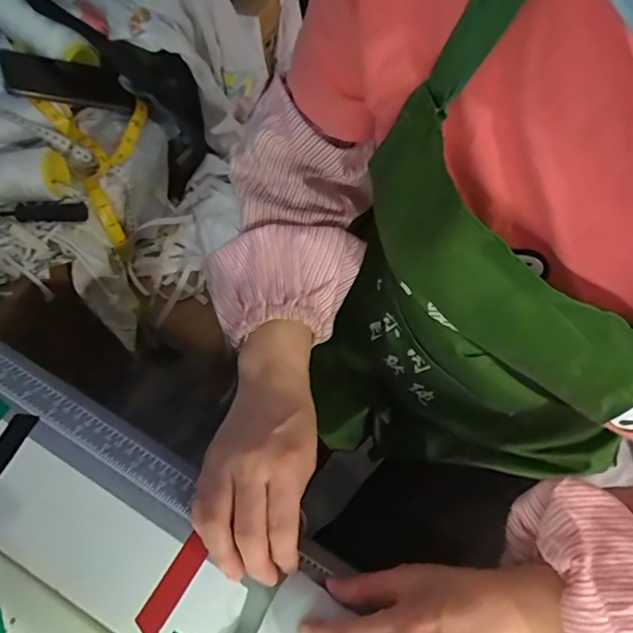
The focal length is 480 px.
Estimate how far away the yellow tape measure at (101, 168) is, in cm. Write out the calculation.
Edges: (30, 99), (121, 248)
Actual size ≈ 22.6 cm
Size in pixels = √((121 - 30)² + (248 - 99)²) = 175 px
Depth = focal length · actual size / size in pixels = 480 · 22.6 / 175 = 62.0 cm
